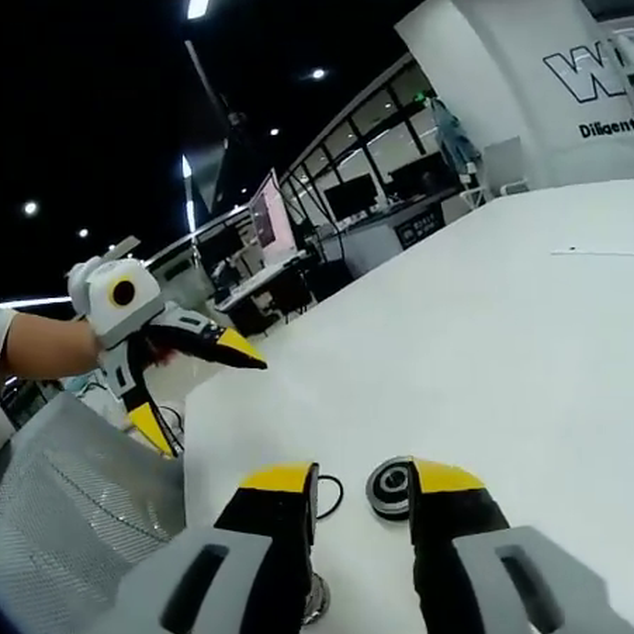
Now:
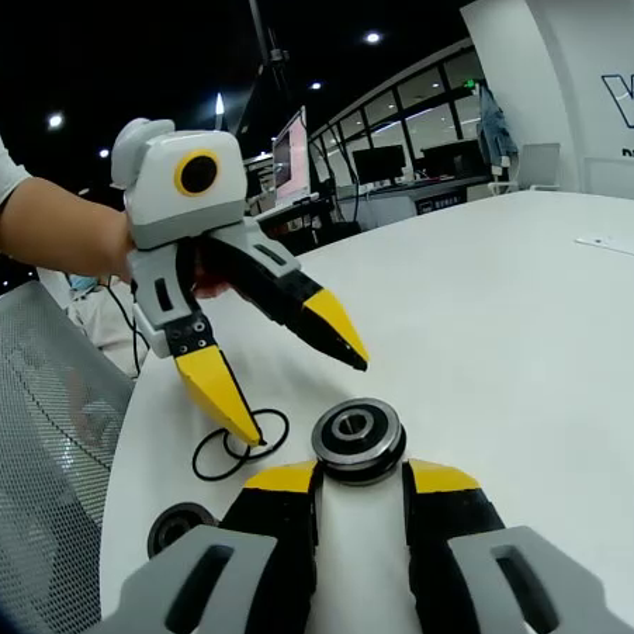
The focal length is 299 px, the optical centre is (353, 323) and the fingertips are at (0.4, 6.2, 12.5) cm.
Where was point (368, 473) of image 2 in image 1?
[407, 513]
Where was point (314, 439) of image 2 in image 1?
[368, 494]
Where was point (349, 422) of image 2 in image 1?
[392, 478]
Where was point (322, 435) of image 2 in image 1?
[374, 491]
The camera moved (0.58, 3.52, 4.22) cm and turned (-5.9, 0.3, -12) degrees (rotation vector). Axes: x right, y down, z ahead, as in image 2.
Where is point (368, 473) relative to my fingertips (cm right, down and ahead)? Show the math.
In image 1: (407, 513)
Lens distortion: too large to triangulate
Depth ≈ 11.5 cm
Right of the camera ≈ 0.6 cm
Down from the camera ≈ 6.4 cm
From the fingertips = (right, down, depth) - fingertips = (0.6, 6.4, 11.5) - (0.4, 6.2, 12.5) = (0.2, 0.2, -1.0) cm
If I closed now, would that point be between the fingertips? yes
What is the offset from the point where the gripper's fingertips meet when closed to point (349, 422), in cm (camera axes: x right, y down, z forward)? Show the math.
In image 1: (392, 478)
Lens distortion: too large to triangulate
Depth ≈ 13.4 cm
Right of the camera ≈ -0.2 cm
Down from the camera ≈ 4.6 cm
From the fingertips = (right, down, depth) - fingertips = (-0.2, 4.6, 13.4) - (0.4, 6.2, 12.5) = (-0.6, -1.6, 0.9) cm
If I closed now, would that point be between the fingertips? maybe
